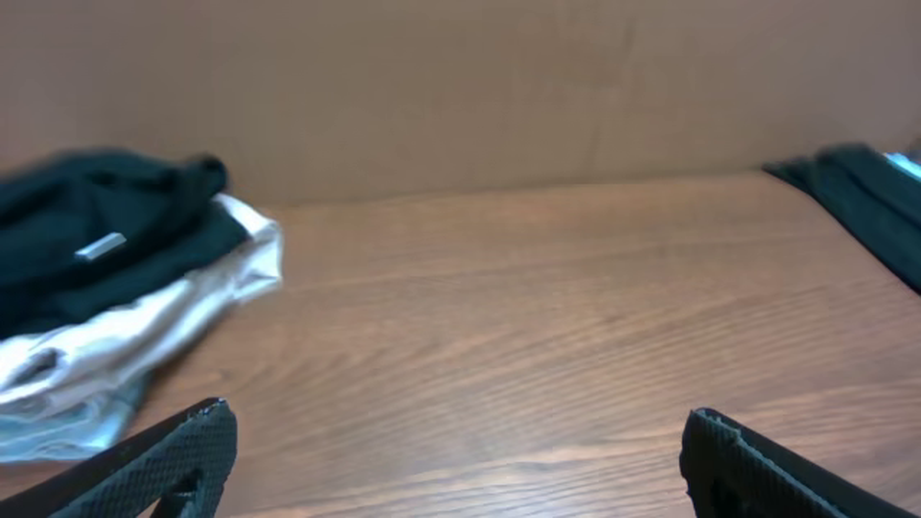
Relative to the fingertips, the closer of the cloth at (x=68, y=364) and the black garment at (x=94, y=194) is the cloth.
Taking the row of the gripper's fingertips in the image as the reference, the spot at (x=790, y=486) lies below it.
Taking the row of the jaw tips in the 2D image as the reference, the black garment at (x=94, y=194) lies above it.
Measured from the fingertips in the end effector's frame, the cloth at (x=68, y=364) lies 22.7 cm to the left, 9.9 cm down and 14.2 cm forward.
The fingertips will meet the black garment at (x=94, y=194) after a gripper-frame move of 28.3 cm to the left, 3.9 cm down and 27.1 cm forward.
